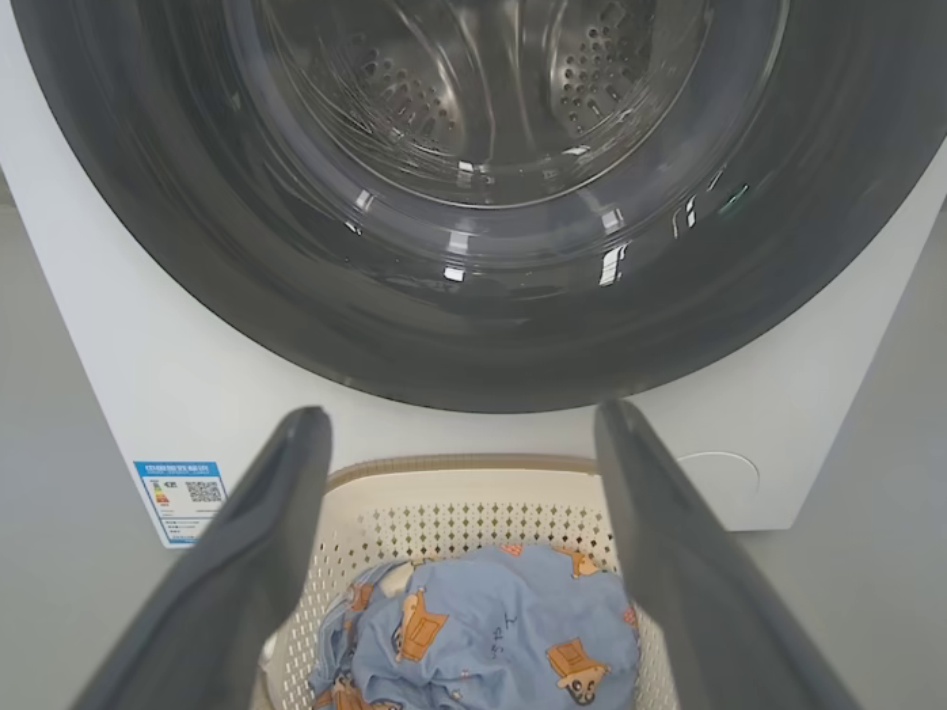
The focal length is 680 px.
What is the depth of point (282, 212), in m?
0.389
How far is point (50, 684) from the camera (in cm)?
50.5
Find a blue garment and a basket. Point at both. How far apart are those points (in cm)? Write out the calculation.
Blue garment: pixel (478, 652), depth ≈ 45.5 cm
Basket: pixel (411, 505), depth ≈ 53.8 cm
Offset in the image plane ≈ 9.1 cm
Depth offset = 53.8 - 45.5 = 8.3 cm
Distance = √(offset in the image plane² + depth offset²) = √(9.1² + 8.3²) = 12.3 cm
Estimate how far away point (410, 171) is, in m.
0.434
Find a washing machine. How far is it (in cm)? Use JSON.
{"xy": [478, 111], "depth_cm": 43.1}
